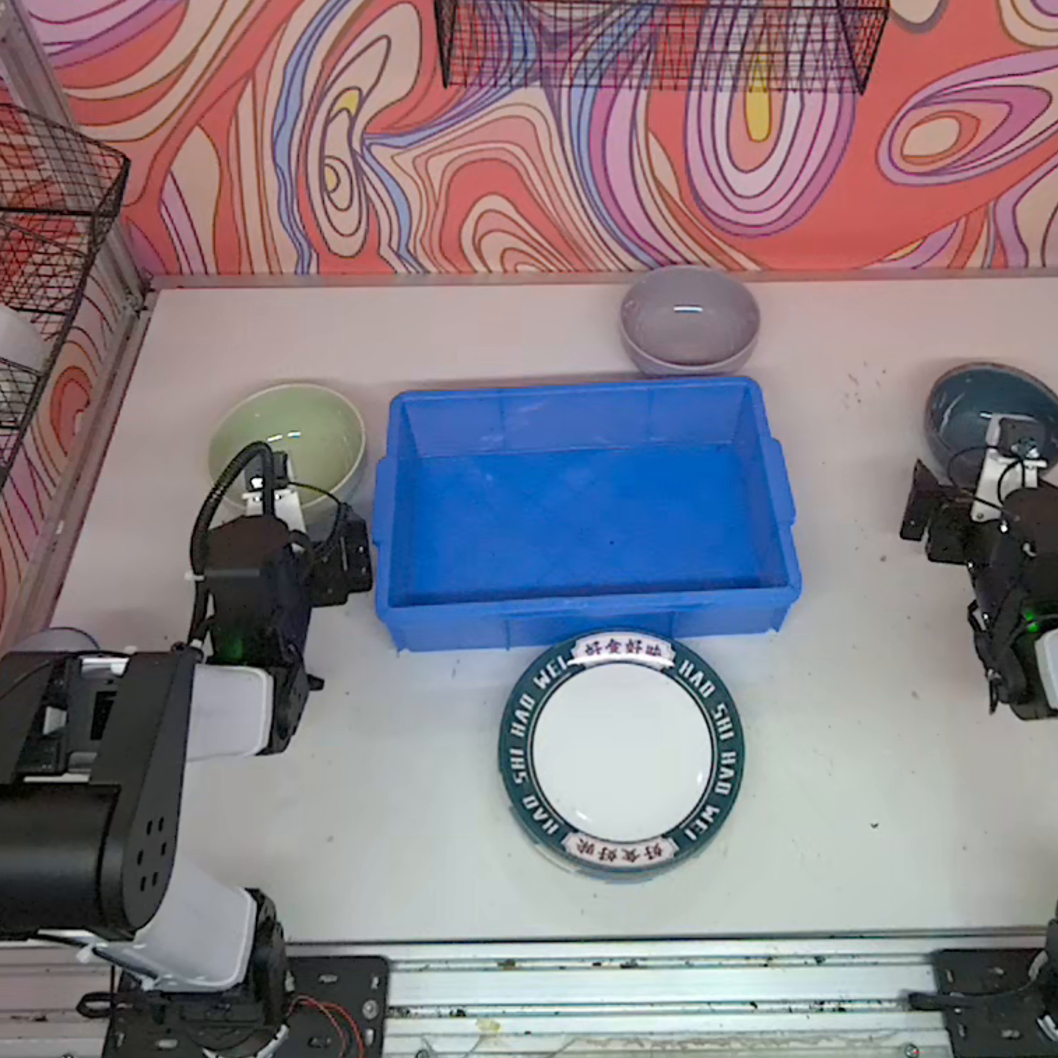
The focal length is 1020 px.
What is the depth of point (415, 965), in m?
0.777
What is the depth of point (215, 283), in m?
1.273
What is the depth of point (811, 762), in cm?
87.1
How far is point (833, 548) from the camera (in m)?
1.009
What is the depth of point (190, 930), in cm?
57.5
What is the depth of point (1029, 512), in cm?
76.6
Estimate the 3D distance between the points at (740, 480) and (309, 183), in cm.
59.1
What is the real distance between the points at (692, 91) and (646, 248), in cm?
21.5
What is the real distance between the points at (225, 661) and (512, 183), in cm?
64.3
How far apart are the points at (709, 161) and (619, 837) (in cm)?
72.3
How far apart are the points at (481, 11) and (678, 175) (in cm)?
29.5
